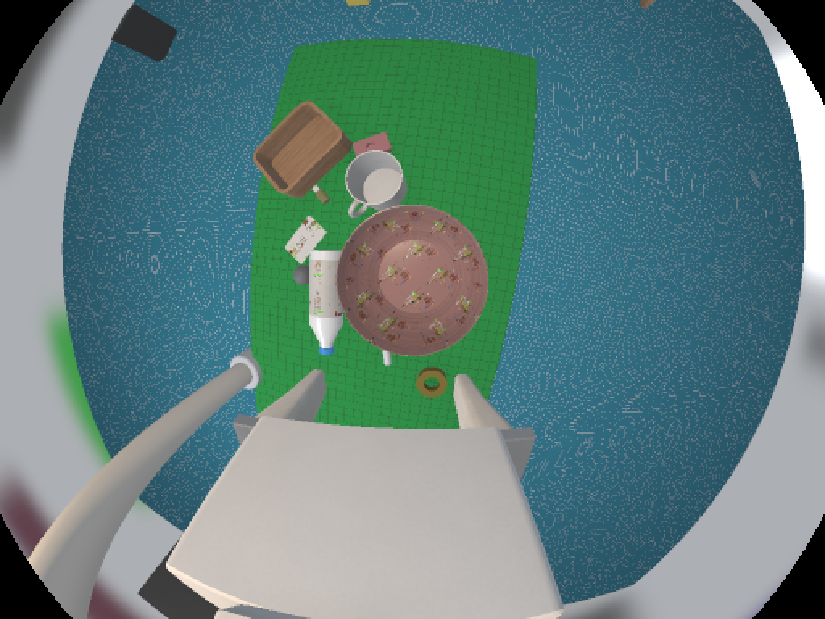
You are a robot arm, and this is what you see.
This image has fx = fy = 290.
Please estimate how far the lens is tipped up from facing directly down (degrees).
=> 13
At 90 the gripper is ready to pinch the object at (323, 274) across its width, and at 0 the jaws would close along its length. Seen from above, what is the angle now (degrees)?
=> 87
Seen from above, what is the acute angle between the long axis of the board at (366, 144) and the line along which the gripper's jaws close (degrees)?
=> 18
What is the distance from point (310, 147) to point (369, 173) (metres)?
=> 0.147
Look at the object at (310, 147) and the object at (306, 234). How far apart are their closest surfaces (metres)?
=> 0.043
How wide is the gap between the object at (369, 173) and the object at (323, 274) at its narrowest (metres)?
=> 0.064
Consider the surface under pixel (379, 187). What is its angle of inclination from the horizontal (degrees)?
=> 0
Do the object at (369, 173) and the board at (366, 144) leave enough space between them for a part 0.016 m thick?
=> Yes
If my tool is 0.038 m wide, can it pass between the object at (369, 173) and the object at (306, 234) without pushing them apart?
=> Yes
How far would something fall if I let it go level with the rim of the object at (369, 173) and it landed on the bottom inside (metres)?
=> 0.093
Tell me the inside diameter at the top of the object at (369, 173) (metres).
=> 0.086
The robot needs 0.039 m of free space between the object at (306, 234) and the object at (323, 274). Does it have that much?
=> No
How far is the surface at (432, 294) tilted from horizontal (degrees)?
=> 0
